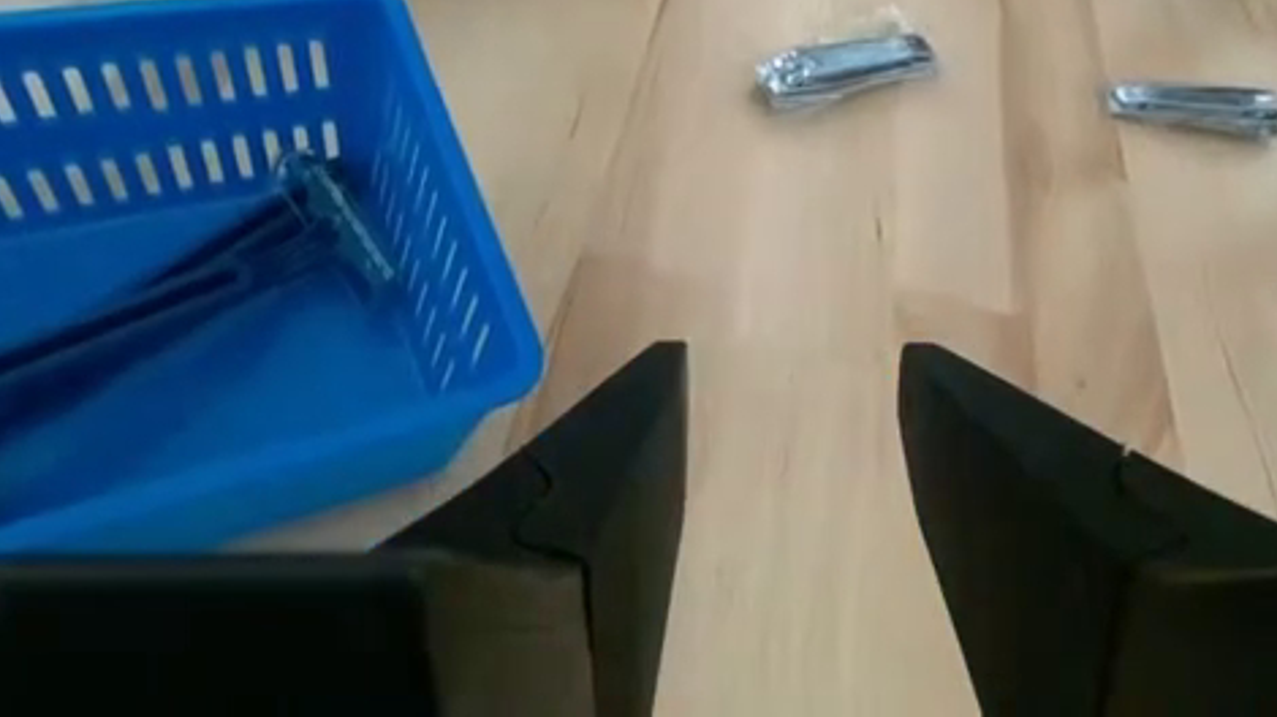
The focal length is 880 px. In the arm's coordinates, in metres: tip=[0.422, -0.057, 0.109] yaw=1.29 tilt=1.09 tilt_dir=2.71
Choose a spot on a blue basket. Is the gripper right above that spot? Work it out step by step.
Blue basket: at (142, 308)
Spot straight below the gripper: (631, 653)
Error right in the picture ~ -0.118 m
Error up in the picture ~ 0.060 m
Picture right, in the arm's axes = (cos(yaw), sin(yaw)) = (cos(1.29), sin(1.29)) = (0.277, 0.961)
Picture up, in the arm's axes = (-sin(yaw), cos(yaw)) = (-0.961, 0.277)
Move = error right * picture right + error up * picture up = -0.118 * (0.277, 0.961) + 0.060 * (-0.961, 0.277) = (-0.090, -0.097) m
Goal = tip + move = (0.422, -0.057) + (-0.090, -0.097) = (0.332, -0.154) m
Length of the move = sqrt((-0.090)**2 + (-0.097)**2) = 0.132 m
Lined up (within 0.02 m)? 0.132 >= 0.02, so no
